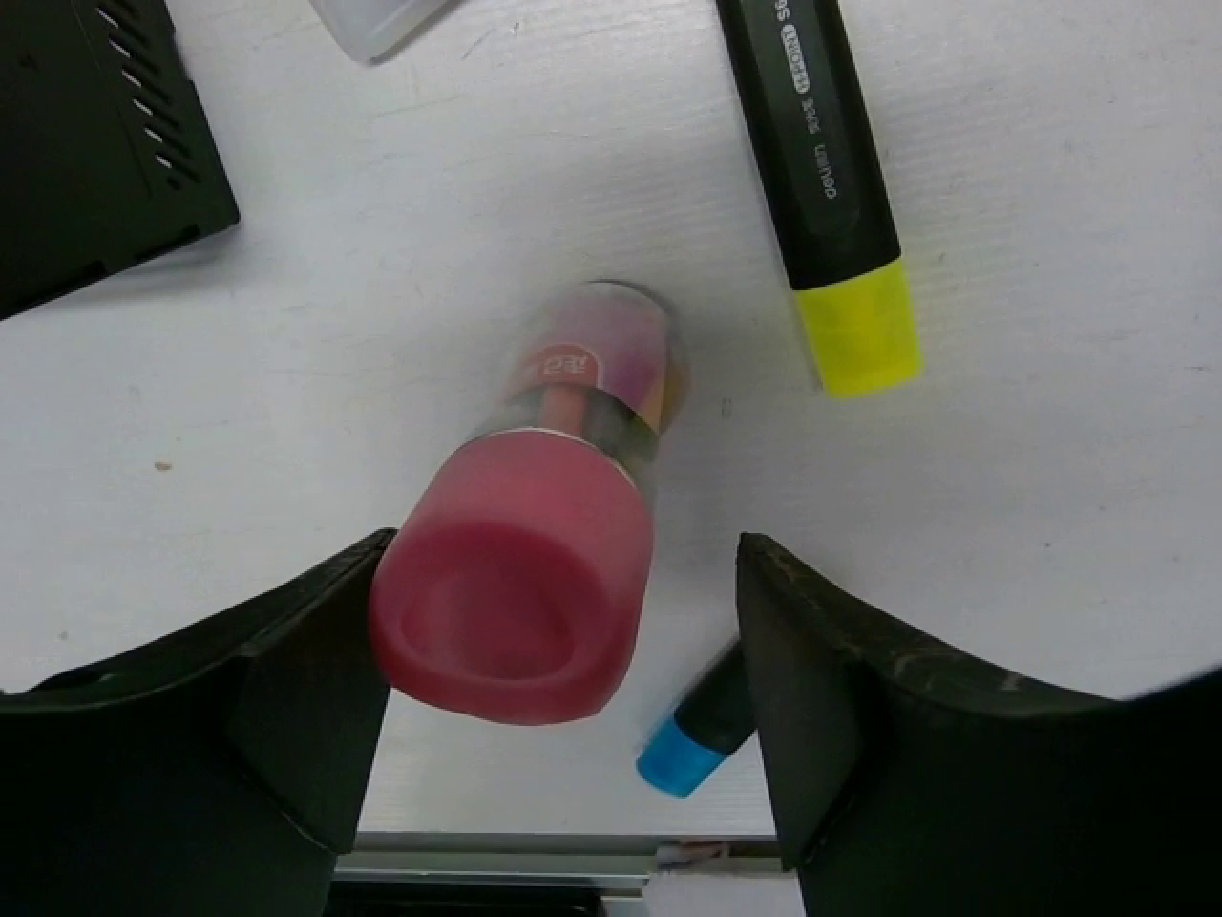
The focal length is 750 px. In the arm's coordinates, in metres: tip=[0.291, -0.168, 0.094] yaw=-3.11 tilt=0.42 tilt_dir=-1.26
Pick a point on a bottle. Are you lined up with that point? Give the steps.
Bottle: pixel (506, 597)
Spot straight below the gripper: (569, 549)
Error right in the image ≈ -0.003 m
Error up in the image ≈ 0.017 m (measured parallel to the ground, though from here the point appears below the landing spot)
Image right, in the arm's axes = (cos(yaw), sin(yaw)) = (cos(-3.11), sin(-3.11)) = (-1.000, -0.032)
Image up, in the arm's axes = (-sin(yaw), cos(yaw)) = (0.032, -1.000)
Move = error right · image right + error up · image up = -0.003 · (-1.000, -0.032) + 0.017 · (0.032, -1.000) = (0.004, -0.017) m
Goal = tip + move = (0.291, -0.168) + (0.004, -0.017) = (0.295, -0.185) m
Distance to move = √(0.004² + (-0.017)²) = 0.017 m
Lined up (within 0.02 m)? 0.017 < 0.02, so yes
